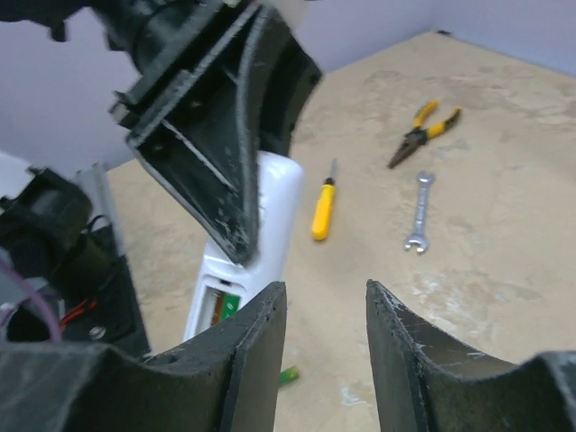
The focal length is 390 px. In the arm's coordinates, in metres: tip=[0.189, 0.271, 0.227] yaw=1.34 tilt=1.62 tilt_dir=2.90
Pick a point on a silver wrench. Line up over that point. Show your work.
Silver wrench: at (420, 211)
Going straight down, the gripper lands: below the picture
Offset right in the picture ≈ 0.070 m
Offset up in the picture ≈ 0.250 m
Picture right, in the arm's axes = (cos(yaw), sin(yaw)) = (cos(1.34), sin(1.34)) = (0.229, 0.973)
Picture up, in the arm's axes = (-sin(yaw), cos(yaw)) = (-0.973, 0.229)
Move = offset right × picture right + offset up × picture up = 0.070 × (0.229, 0.973) + 0.250 × (-0.973, 0.229) = (-0.227, 0.125) m
Target = tip + move = (0.189, 0.271) + (-0.227, 0.125) = (-0.038, 0.396) m
Distance to move = √((-0.227)² + 0.125²) = 0.259 m
Lined up to begin with (within 0.02 m)? 0.259 ≥ 0.02, so no
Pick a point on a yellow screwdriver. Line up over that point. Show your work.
Yellow screwdriver: at (325, 207)
Going straight down, the gripper lands: below the picture
Offset right in the picture ≈ -0.042 m
Offset up in the picture ≈ 0.265 m
Picture right, in the arm's axes = (cos(yaw), sin(yaw)) = (cos(1.34), sin(1.34)) = (0.229, 0.973)
Picture up, in the arm's axes = (-sin(yaw), cos(yaw)) = (-0.973, 0.229)
Move = offset right × picture right + offset up × picture up = -0.042 × (0.229, 0.973) + 0.265 × (-0.973, 0.229) = (-0.267, 0.020) m
Target = tip + move = (0.189, 0.271) + (-0.267, 0.020) = (-0.078, 0.291) m
Distance to move = √((-0.267)² + 0.020²) = 0.268 m
Lined up to begin with (within 0.02 m)? 0.268 ≥ 0.02, so no
